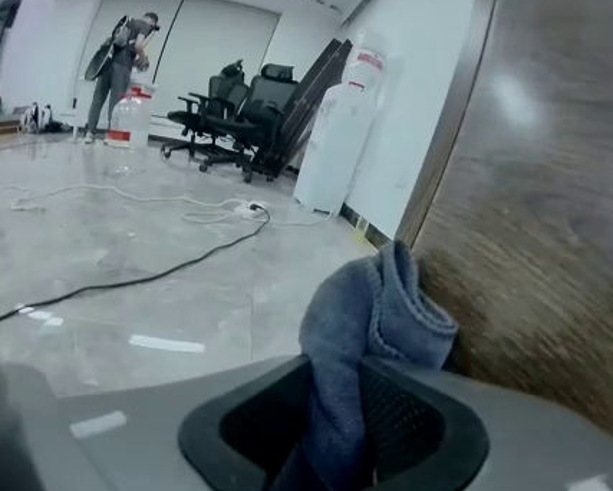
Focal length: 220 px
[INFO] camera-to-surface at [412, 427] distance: 0.06 metres
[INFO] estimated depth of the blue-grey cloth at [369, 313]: 0.10 metres
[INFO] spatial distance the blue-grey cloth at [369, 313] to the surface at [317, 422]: 0.06 metres
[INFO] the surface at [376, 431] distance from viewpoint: 0.08 metres
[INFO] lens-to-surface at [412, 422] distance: 0.06 metres
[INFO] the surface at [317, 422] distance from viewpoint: 0.09 metres
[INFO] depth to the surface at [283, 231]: 0.94 metres
